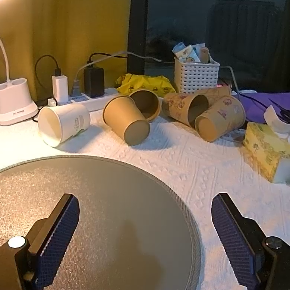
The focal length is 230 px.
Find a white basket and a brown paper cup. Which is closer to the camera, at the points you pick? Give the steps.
White basket: pixel (195, 76), depth ≈ 52.2 cm
Brown paper cup: pixel (127, 121), depth ≈ 37.8 cm
Compare the depths: 37.8 < 52.2
Answer: brown paper cup
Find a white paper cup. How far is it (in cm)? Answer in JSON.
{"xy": [63, 125], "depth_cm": 35.8}
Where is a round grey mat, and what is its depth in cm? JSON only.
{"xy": [118, 220], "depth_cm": 24.6}
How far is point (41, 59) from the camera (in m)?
0.488
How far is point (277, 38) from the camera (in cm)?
90.6
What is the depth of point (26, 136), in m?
0.406
